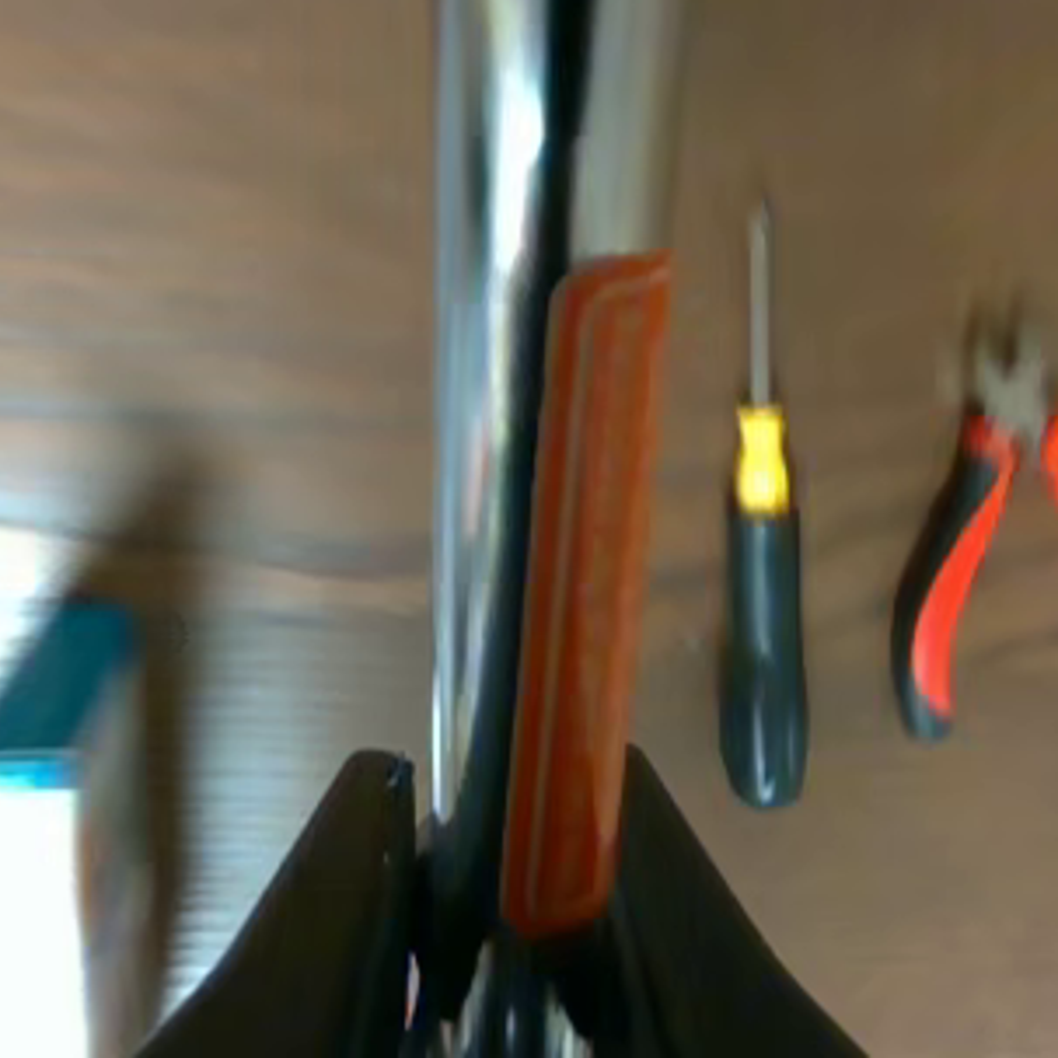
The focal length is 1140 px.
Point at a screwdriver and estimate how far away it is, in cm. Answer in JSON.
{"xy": [766, 672], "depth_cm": 27.3}
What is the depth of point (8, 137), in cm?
24.8
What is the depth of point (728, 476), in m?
0.281
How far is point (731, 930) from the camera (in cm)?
6.3
